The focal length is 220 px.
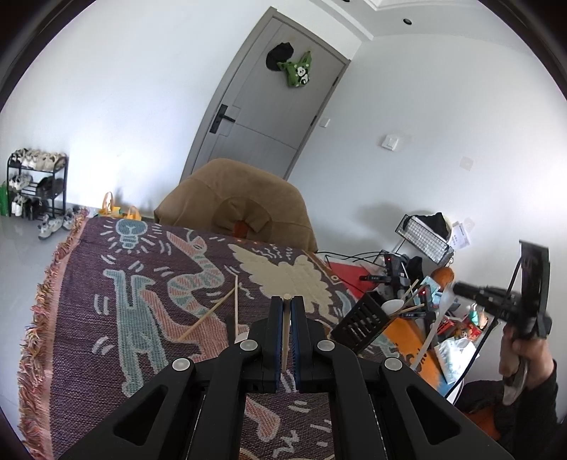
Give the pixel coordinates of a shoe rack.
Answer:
[35,184]

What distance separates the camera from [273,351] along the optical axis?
0.074 m

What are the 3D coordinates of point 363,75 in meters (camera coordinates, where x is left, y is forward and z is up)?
(-0.613, 1.246, 1.350)

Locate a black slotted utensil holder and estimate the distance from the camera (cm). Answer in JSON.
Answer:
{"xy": [369, 320], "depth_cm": 36.3}

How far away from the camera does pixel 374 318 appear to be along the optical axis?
35.5cm

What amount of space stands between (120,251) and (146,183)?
1.369 m

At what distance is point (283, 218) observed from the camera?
2.524 feet

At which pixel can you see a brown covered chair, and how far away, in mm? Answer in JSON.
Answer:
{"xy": [241, 202], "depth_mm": 726}

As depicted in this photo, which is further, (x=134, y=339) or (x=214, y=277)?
(x=214, y=277)

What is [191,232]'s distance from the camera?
0.503 m

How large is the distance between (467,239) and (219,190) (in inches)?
39.24

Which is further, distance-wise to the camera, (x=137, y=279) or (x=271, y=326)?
(x=137, y=279)

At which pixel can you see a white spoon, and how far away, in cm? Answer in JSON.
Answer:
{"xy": [392, 306], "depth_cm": 34.2}

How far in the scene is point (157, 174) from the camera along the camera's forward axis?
1373 mm

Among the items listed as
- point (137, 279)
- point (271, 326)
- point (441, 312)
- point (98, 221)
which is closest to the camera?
point (271, 326)

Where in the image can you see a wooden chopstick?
[285,329]

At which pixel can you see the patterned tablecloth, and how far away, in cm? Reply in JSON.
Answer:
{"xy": [117, 301], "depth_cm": 24.6}

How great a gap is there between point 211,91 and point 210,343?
62.08 inches

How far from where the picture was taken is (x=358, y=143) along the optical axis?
1260mm

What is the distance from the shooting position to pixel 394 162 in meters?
1.034

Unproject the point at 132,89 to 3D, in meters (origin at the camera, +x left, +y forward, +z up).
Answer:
(1.030, 0.902, 1.060)

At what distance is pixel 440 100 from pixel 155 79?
176.8 cm

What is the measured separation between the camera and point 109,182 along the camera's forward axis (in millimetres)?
1198
